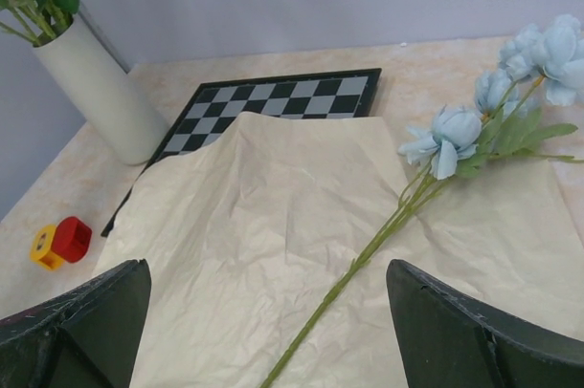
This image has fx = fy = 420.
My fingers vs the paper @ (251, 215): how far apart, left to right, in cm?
2.2 cm to the left

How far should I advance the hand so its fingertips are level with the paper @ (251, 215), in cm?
20.8 cm

